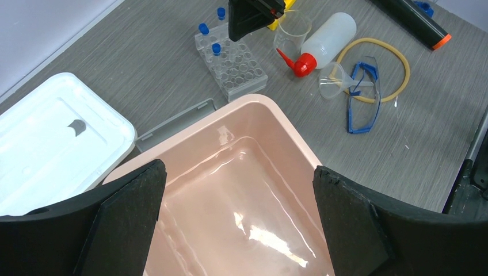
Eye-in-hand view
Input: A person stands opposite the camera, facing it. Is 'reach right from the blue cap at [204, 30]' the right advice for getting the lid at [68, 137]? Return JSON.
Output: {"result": "yes"}
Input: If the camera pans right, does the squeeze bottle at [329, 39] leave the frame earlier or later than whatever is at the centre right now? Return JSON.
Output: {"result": "later"}
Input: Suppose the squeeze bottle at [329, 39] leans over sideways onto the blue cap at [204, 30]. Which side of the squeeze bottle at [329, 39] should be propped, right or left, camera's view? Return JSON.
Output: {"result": "left"}
